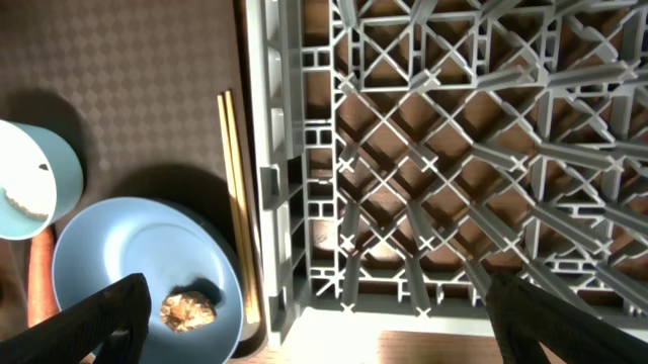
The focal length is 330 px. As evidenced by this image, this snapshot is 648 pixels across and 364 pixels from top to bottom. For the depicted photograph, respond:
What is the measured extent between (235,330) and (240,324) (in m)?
0.019

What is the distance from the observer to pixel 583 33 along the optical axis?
24.5 centimetres

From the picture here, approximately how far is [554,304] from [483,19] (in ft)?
0.816

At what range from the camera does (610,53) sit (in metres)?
0.240

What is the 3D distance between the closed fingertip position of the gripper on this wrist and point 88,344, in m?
0.055

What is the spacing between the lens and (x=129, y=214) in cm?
33.1

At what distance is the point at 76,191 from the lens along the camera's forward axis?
33.9 cm

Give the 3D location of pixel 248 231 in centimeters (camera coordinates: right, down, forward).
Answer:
(-7.2, 5.1, 32.9)

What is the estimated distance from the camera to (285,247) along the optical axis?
25.3 cm

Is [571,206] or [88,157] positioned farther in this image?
[88,157]

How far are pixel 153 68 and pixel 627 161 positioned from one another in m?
0.422

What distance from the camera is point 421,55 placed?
0.870ft

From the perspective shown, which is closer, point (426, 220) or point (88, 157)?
point (426, 220)

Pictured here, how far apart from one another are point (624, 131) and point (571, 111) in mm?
40

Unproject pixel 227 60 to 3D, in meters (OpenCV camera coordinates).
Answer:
(-0.087, -0.112, 0.304)

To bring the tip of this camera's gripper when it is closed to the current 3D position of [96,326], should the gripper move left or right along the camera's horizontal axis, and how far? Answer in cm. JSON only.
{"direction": "left", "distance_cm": 4.8}

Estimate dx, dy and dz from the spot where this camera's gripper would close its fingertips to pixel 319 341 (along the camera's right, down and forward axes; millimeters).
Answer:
(-1, 138, 256)

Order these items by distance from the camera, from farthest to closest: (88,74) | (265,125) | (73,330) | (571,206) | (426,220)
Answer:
(88,74), (571,206), (426,220), (265,125), (73,330)

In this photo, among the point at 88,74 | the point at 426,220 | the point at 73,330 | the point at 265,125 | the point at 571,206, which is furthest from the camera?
the point at 88,74

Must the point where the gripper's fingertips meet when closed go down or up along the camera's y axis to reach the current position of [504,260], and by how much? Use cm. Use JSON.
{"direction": "down", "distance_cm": 3.8}

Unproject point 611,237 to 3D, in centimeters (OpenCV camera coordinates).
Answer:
(24.4, 4.8, 27.4)

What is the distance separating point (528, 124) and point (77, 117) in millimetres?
427

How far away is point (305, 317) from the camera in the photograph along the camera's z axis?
1.037 ft

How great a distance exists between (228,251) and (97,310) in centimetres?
24.8

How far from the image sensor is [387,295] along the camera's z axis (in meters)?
0.323

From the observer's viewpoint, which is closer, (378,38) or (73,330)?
(73,330)

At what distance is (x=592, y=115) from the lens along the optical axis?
9.82 inches
